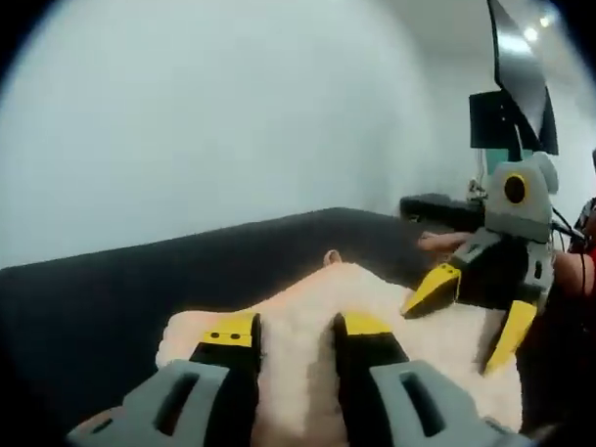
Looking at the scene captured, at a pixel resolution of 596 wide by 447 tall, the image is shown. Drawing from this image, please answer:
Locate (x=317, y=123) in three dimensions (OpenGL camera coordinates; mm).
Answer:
(56, 292, -558)

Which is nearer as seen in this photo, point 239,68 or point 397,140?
point 239,68

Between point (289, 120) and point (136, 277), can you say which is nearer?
point (136, 277)

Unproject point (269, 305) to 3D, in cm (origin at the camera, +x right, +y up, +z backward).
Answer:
(-1.9, -5.5, -13.1)

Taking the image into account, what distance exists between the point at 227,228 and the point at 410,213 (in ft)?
3.71

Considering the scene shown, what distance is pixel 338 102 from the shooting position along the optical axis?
0.60 metres

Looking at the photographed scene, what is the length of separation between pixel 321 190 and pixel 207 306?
521 millimetres

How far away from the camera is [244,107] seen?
392mm

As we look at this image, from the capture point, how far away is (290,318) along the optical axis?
0.12 meters

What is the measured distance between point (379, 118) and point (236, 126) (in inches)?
27.14

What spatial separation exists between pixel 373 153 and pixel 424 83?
1274 millimetres

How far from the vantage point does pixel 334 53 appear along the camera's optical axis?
534mm

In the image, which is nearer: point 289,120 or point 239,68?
point 239,68

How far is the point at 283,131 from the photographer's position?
482mm

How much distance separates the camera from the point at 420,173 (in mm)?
1343

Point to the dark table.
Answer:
[102, 281]

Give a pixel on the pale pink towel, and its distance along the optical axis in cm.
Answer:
(298, 310), 12.4 cm

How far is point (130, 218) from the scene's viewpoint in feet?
0.92

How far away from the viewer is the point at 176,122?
11.92 inches
